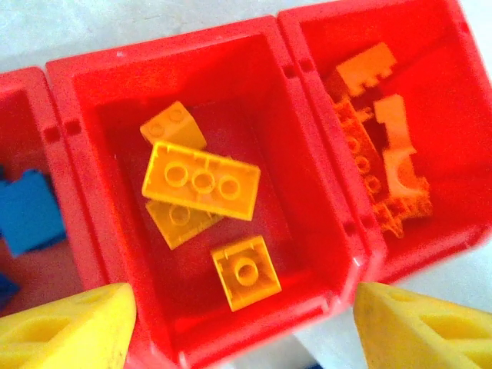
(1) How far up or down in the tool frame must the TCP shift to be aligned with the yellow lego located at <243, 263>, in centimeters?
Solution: Down 4.6cm.
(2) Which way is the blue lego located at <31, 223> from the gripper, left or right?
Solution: Left.
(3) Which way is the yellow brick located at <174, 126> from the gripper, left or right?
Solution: Left.
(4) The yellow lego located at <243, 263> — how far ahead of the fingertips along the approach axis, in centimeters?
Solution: 7.1cm.
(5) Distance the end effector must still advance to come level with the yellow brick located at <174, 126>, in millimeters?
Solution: 122mm.
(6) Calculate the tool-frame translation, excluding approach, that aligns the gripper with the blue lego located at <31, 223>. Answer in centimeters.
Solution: Left 12.1cm and down 2.2cm.
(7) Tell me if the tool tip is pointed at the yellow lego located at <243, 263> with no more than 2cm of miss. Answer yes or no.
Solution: No.
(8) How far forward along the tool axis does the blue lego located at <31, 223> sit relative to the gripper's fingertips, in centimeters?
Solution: 7.7cm.
